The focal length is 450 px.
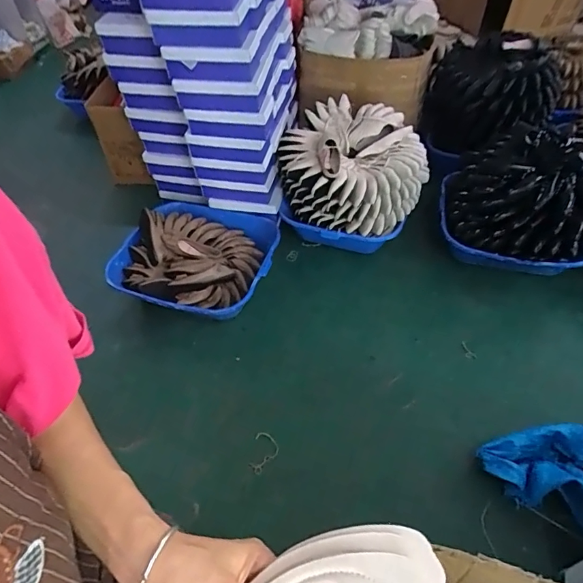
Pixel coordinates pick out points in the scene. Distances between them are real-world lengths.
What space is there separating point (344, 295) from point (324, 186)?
1.649ft

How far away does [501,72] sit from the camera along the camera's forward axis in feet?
5.617

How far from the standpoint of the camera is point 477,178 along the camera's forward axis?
1649 millimetres

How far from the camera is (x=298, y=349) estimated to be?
5.648 feet

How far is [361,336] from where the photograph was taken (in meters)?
1.731

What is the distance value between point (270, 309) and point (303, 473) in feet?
2.420

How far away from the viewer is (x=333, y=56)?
2127 mm

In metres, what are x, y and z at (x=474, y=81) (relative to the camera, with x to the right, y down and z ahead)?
(0.751, -0.863, 1.847)

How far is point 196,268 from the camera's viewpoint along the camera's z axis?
1.710 meters

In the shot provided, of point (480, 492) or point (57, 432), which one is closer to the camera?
point (57, 432)

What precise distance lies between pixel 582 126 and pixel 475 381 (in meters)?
1.249

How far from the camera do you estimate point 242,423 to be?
1461mm

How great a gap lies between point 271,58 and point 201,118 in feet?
1.420

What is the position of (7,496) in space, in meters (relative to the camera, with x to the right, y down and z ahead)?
(-0.144, 0.104, 0.228)

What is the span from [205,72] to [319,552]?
5.158ft

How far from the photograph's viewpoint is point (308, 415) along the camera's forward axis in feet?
4.871

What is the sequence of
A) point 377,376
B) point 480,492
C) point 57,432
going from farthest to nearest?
1. point 377,376
2. point 480,492
3. point 57,432

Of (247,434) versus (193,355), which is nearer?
(247,434)

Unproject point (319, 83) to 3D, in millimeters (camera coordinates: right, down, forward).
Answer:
(141, -1067, 2305)

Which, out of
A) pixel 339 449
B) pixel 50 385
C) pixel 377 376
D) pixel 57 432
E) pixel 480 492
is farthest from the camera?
pixel 377 376

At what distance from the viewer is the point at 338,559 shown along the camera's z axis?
0.998 feet

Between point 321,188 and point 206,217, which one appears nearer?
point 321,188

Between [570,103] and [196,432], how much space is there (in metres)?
2.342
